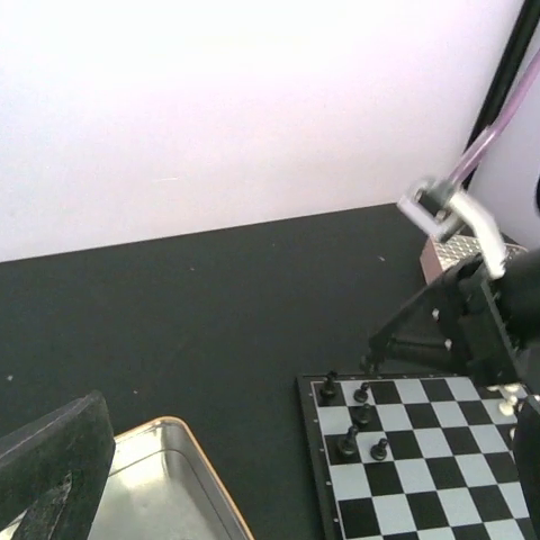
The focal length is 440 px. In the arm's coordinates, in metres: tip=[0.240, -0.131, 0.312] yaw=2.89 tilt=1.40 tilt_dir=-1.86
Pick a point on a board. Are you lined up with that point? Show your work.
Board: at (447, 484)
Going straight down, the gripper lands: below the image
Offset right in the image ≈ 0.174 m
Offset up in the image ≈ 0.158 m
Image right, in the arm's axes = (cos(yaw), sin(yaw)) = (cos(2.89), sin(2.89)) = (-0.969, 0.249)
Image up, in the arm's axes = (-sin(yaw), cos(yaw)) = (-0.249, -0.969)
Move = offset right * image right + offset up * image up = 0.174 * (-0.969, 0.249) + 0.158 * (-0.249, -0.969) = (-0.208, -0.110) m
Target = tip + move = (0.240, -0.131) + (-0.208, -0.110) = (0.032, -0.241) m
Distance to move = sqrt((-0.208)^2 + (-0.110)^2) = 0.235 m
Lined up (within 0.02 m)? 0.235 >= 0.02, so no
